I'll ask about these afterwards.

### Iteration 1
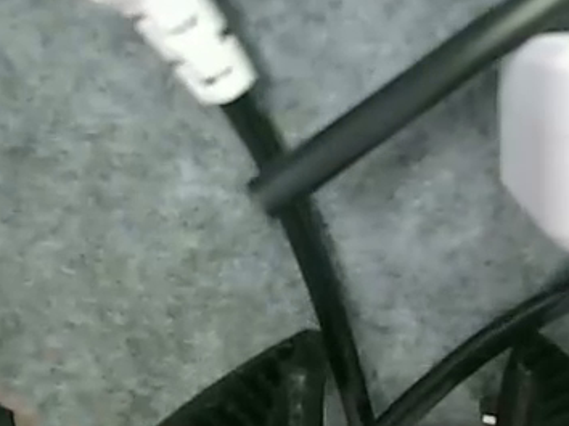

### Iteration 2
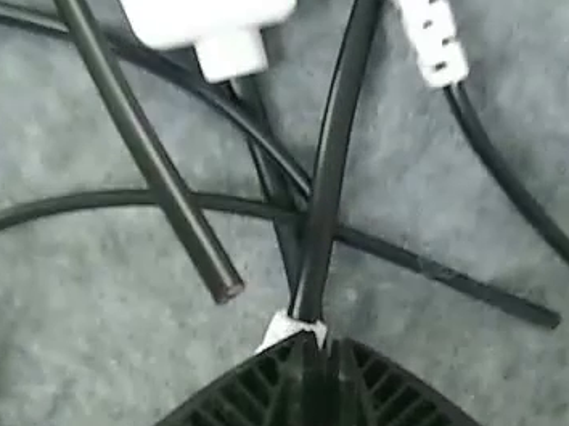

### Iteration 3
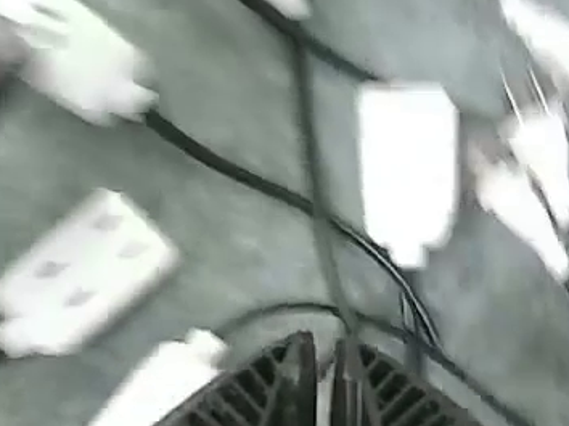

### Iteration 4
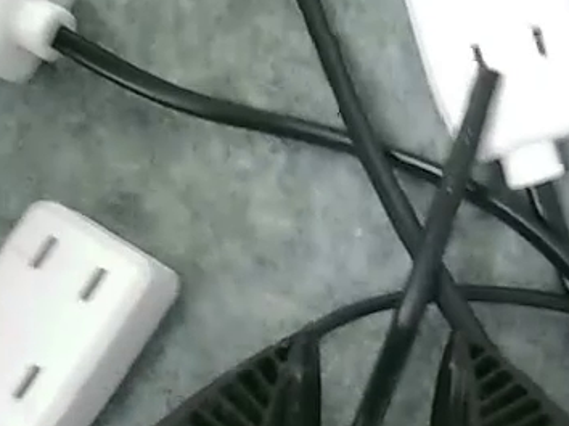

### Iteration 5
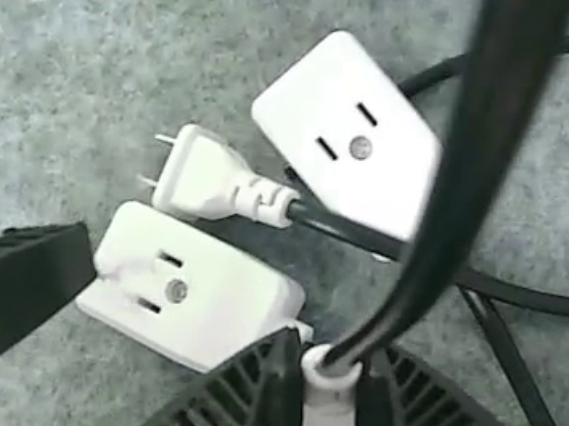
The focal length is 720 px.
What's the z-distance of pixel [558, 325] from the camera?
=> 0.164 m
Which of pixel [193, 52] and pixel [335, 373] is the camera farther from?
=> pixel [193, 52]
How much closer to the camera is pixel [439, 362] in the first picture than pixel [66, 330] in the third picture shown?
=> 0.110 m
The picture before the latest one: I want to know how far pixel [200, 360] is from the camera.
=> 0.159 m
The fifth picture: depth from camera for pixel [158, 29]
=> 0.220 m
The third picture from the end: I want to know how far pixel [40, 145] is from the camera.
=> 0.259 m
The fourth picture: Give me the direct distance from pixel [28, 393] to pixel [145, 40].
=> 0.081 m
